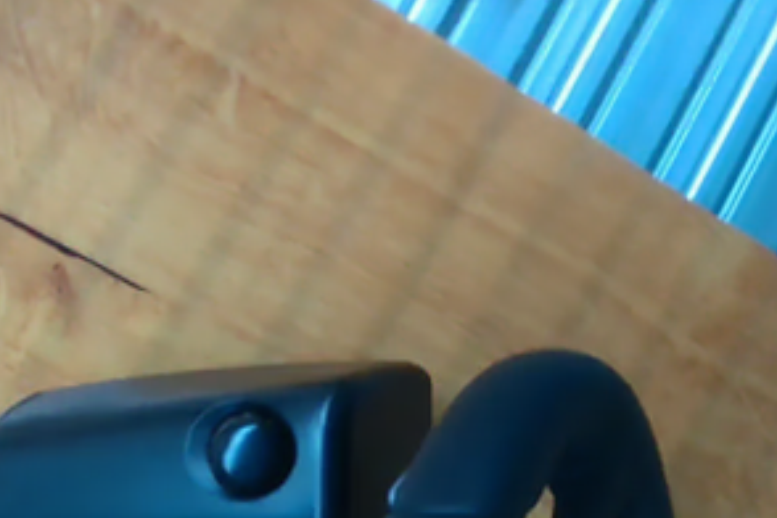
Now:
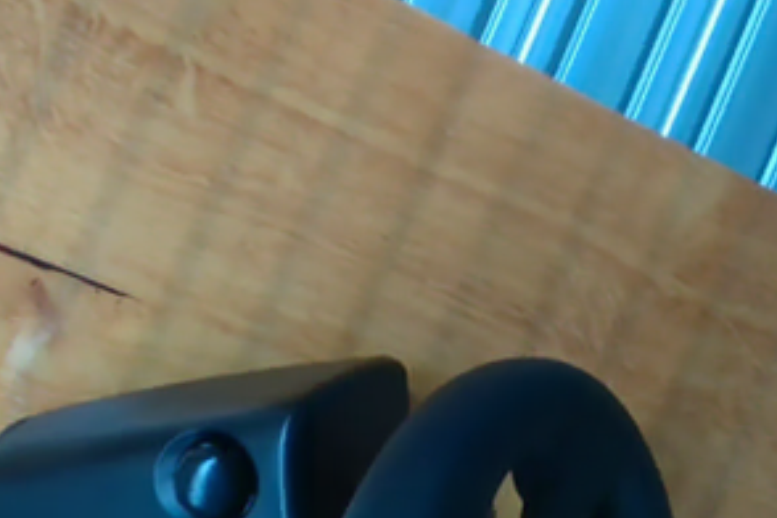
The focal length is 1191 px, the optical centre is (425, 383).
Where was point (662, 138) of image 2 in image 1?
[687, 201]
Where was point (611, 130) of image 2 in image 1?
[639, 187]
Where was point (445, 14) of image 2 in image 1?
[485, 59]
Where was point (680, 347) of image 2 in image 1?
[690, 409]
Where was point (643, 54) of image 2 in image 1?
[673, 120]
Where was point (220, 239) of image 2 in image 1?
[244, 247]
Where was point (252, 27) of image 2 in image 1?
[298, 49]
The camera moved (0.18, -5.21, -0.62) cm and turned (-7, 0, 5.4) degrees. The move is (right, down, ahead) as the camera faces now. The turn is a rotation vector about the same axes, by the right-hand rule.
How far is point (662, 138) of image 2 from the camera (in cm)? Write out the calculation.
Same point in image 1: (687, 201)
Lens distortion: small
Without the rotation = (687, 201) rotated by (7, 0, -5.4) degrees = (669, 24)
Shift in y = 24 - 138 = -114 px
Pixels from centre = 24 - 383 = -359 px
Depth = (focal length · move down - pixels from centre · move ahead) / shift = (1191 · (-5.21) - (-359) · (-0.62)) / (-114) = (-6205.11 - 222.58) / (-114) = -6427.69 / (-114) = 56.4 cm
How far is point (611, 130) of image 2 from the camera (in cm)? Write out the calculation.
Same point in image 1: (639, 187)
Lens distortion: small
Without the rotation = (639, 187) rotated by (7, 0, -5.4) degrees = (618, 14)
Shift in y = 14 - 130 = -116 px
Pixels from centre = 14 - 383 = -369 px
Depth = (focal length · move down - pixels from centre · move ahead) / shift = (1191 · (-5.21) - (-369) · (-0.62)) / (-116) = (-6205.11 - 228.78) / (-116) = -6433.89 / (-116) = 55.5 cm
